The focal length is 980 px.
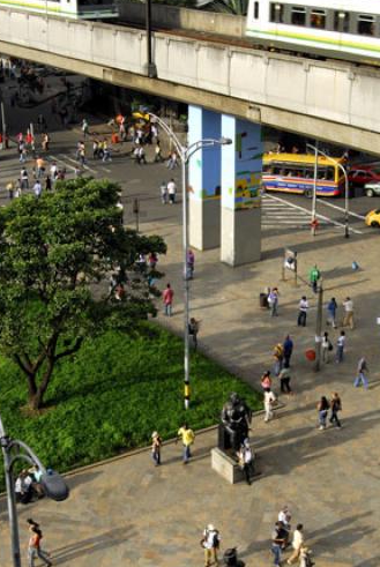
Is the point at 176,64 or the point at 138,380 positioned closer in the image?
the point at 138,380

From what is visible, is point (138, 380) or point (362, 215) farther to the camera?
point (362, 215)

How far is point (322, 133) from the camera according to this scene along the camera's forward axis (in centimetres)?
4119

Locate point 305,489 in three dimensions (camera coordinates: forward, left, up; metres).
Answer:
(31.30, -3.73, -6.64)

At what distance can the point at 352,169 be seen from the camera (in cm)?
6708

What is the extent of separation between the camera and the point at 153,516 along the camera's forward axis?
30.1 meters

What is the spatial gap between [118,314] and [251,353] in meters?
7.99

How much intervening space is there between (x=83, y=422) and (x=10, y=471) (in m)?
17.9

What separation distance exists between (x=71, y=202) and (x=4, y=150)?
45983 millimetres

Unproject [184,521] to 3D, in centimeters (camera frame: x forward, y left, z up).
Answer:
(2988, 18, -731)

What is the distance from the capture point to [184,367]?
126ft

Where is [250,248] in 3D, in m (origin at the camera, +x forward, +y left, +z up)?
(51.52, -3.16, 1.82)

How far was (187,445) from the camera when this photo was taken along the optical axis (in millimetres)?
32909

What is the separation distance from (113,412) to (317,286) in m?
14.9

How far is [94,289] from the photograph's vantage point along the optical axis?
4824cm

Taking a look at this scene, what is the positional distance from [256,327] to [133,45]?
1758 centimetres

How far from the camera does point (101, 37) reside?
179 ft

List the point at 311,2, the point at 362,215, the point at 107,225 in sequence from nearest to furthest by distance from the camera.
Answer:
1. the point at 107,225
2. the point at 311,2
3. the point at 362,215

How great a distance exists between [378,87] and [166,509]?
667 inches

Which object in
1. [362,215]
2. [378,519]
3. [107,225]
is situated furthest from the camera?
[362,215]

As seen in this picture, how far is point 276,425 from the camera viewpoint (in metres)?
35.4

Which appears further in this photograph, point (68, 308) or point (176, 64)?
point (176, 64)

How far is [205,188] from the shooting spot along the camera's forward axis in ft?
173
